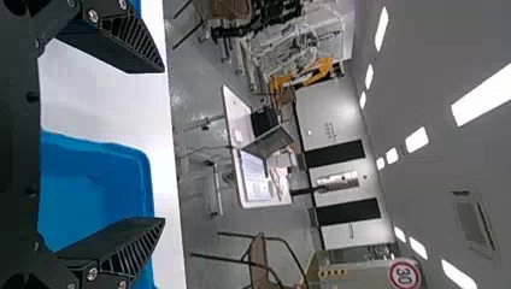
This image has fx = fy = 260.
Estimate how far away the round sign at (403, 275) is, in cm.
378.3
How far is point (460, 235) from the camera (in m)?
3.91
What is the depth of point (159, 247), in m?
0.50
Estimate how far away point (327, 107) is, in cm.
876.6
